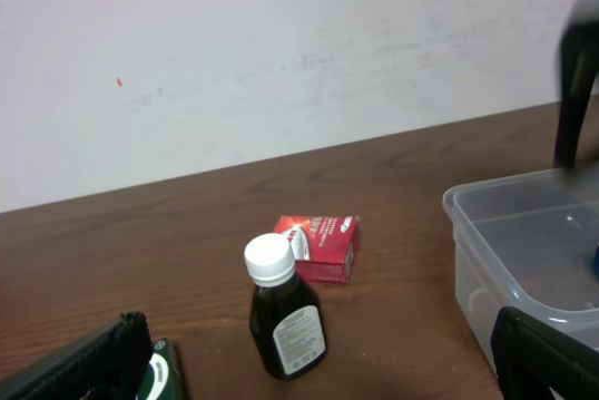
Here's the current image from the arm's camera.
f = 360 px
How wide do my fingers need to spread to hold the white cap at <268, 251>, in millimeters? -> Best guess: 29 millimeters.
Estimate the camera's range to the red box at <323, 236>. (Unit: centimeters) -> Depth: 35.0 centimeters.
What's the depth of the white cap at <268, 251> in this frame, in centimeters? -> 22.1 centimeters or so.
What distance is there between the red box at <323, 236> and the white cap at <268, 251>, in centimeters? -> The distance is about 13.4 centimeters.
